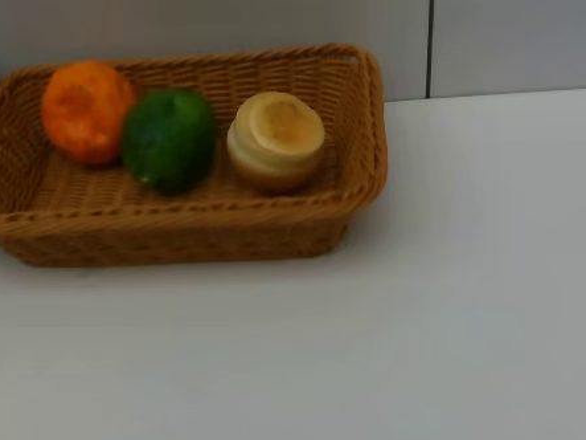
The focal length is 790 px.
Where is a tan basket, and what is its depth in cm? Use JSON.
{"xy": [57, 212], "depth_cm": 50.1}
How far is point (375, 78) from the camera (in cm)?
58.2
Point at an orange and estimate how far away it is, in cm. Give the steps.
Position in the image: (87, 102)
Opposite edges: (72, 157), (99, 63)
Apparent size = sqrt((99 - 72)**2 + (157 - 63)**2) = 98 px
True size ~ 7.2 cm
Depth = focal length * true size / apparent size = 790 * 7.2 / 98 = 58.0 cm
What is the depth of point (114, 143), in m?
0.603
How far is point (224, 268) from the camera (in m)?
0.553
